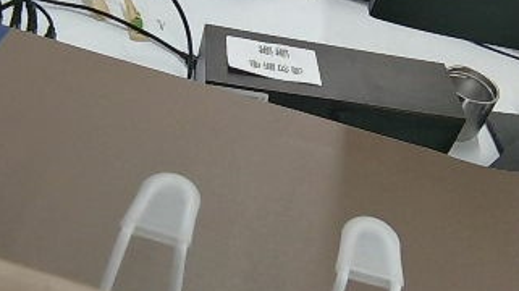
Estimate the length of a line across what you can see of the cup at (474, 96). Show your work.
Actual size ≈ 6.0 cm
Edge pixels: (471, 71), (478, 130)
Apparent size = √((478 - 471)² + (130 - 71)²) = 59 px
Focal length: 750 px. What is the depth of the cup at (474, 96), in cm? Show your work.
Depth = focal length · actual size / apparent size = 750 · 6.0 / 59 = 76.3 cm
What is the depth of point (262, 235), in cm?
43.2
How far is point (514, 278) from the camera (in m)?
0.46
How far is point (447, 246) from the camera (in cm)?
46.4
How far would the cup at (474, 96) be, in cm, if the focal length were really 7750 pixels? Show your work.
Depth = focal length · actual size / apparent size = 7750 · 6.0 / 59 = 788.1 cm
